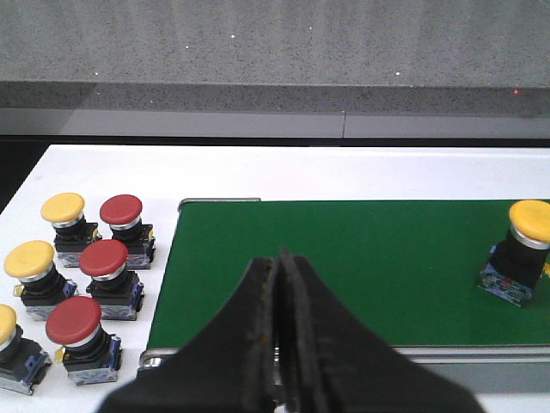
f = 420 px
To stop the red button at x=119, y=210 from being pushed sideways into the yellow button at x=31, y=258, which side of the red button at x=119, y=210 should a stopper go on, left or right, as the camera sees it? left
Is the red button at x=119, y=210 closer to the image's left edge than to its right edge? yes
